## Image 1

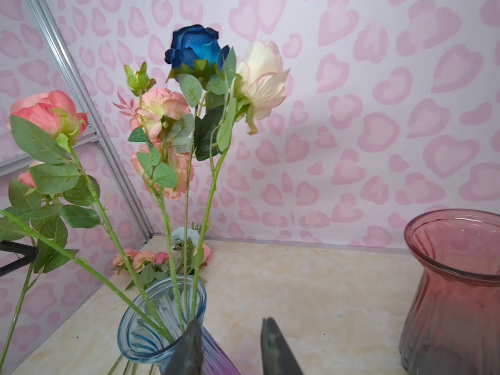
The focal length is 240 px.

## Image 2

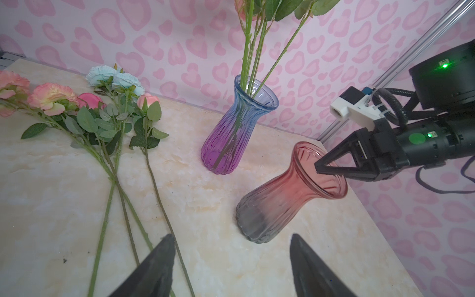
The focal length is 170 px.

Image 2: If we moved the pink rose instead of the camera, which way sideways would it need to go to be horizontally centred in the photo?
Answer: Right.
